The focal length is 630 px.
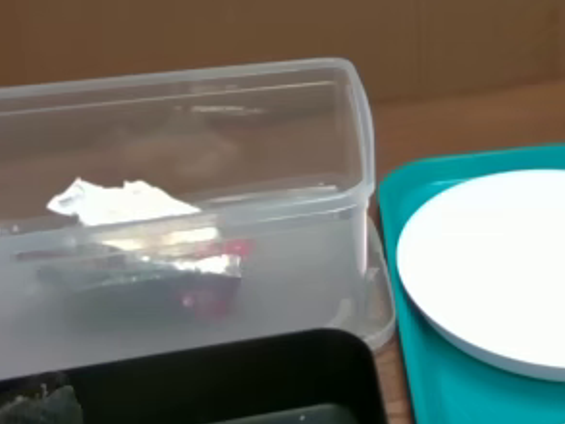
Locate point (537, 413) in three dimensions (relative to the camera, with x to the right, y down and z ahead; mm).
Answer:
(119, 94, 281)

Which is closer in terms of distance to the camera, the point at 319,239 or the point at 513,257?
the point at 319,239

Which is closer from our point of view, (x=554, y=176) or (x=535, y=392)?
(x=535, y=392)

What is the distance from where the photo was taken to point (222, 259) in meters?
0.294

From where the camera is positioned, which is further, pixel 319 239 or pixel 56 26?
pixel 56 26

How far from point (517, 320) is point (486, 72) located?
357mm

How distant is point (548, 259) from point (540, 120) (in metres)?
0.221

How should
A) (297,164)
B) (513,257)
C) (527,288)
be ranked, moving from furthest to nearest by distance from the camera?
1. (297,164)
2. (513,257)
3. (527,288)

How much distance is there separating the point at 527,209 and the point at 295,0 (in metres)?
0.292

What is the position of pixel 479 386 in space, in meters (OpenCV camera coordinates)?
(0.097, 0.086, 0.300)

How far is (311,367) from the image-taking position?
0.299 metres

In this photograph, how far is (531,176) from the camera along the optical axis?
413 millimetres

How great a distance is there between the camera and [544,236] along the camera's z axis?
0.382m

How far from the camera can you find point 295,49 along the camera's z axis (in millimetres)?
589

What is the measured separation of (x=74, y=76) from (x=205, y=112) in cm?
20.7

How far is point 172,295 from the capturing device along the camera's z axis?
1.006 ft

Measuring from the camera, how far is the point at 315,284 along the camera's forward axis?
0.308 metres

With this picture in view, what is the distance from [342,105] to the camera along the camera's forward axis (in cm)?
41.9

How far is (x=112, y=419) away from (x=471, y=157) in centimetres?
30.2

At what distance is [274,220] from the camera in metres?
0.279

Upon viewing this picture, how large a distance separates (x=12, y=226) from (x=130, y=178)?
92 mm

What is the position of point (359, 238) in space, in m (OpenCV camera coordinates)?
(0.037, 0.012, 0.295)

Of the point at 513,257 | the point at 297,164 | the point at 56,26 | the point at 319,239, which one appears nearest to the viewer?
the point at 319,239
